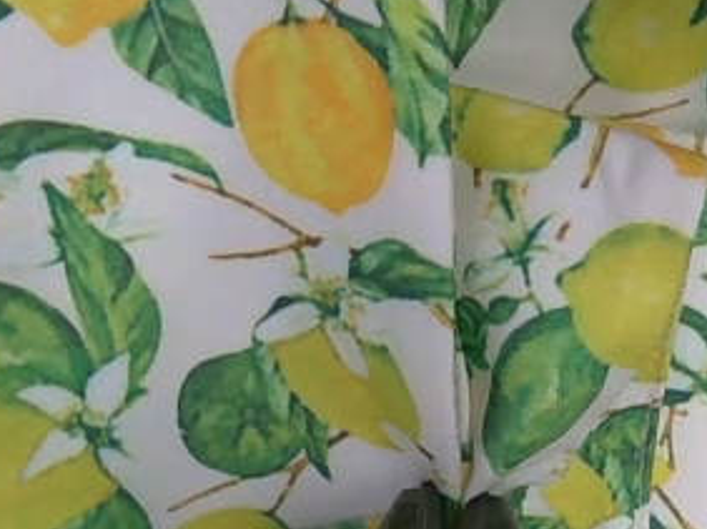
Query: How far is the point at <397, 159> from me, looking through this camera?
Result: 14.5 cm.
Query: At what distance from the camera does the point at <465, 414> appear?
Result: 15.5 cm.
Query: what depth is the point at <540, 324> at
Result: 15.3 cm.
